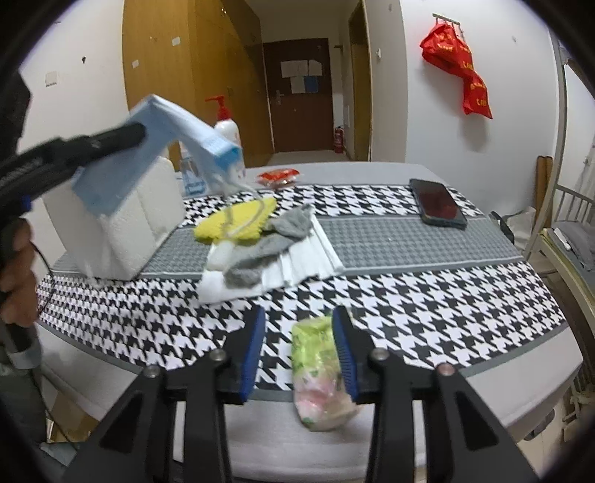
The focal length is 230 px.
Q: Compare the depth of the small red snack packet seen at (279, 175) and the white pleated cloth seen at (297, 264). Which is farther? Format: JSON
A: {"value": "small red snack packet"}
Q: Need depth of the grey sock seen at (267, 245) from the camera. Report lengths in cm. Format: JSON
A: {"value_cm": 25.2}
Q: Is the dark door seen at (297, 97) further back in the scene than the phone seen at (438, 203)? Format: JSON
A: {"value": true}
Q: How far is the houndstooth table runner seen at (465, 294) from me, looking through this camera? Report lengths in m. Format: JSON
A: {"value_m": 0.188}
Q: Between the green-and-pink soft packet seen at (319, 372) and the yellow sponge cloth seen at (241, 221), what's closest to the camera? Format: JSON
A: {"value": "green-and-pink soft packet"}
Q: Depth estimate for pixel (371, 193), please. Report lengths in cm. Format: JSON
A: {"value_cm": 38.3}
